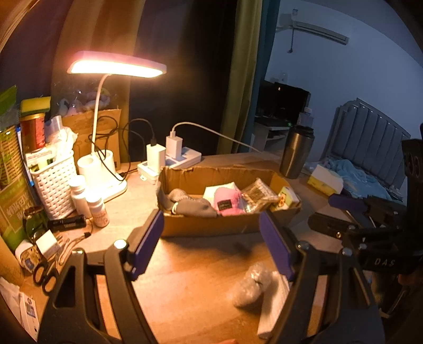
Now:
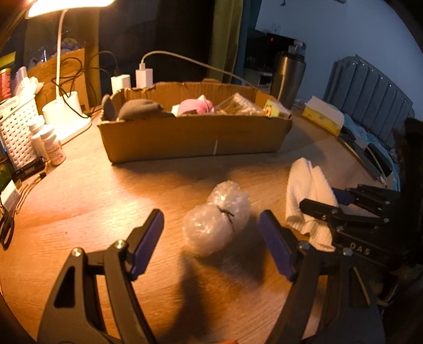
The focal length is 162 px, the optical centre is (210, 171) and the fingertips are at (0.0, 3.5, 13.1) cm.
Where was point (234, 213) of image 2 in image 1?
[263, 283]
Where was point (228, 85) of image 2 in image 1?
[252, 169]
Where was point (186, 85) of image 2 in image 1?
[219, 170]
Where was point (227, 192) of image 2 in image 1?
[260, 271]
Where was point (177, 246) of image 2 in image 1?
[222, 300]
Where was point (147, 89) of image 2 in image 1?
[186, 170]
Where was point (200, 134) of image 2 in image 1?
[236, 223]
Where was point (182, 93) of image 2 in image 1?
[215, 176]
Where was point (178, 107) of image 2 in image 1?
[213, 192]
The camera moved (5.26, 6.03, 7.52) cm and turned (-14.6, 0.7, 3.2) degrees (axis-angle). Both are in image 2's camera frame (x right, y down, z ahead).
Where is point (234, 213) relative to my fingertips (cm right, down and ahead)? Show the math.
In image 1: (263, 283)
Lens distortion: too large to triangulate
Estimated depth ≈ 12.0 cm
Right of the camera = (x - centre x) · depth / focal length = (234 - 210) · 12.0 / 162 = 1.8 cm
Down from the camera = (y - centre y) · depth / focal length = (213 - 171) · 12.0 / 162 = 3.1 cm
Offset = (right, down, depth) - fingertips = (1.8, 3.1, 12.0) - (0.0, 3.5, 13.1) = (1.8, -0.4, -1.1) cm
Between the fingers? yes
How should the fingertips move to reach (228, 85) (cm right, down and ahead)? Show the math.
In image 1: (252, 169)
Lens distortion: too large to triangulate
Estimated depth ≈ 26.7 cm
Right of the camera ≈ 3.4 cm
Down from the camera ≈ -15.8 cm
Offset = (right, down, depth) - fingertips = (3.4, -15.8, 26.7) - (0.0, 3.5, 13.1) = (3.4, -19.3, 13.6) cm
Between the fingers? no
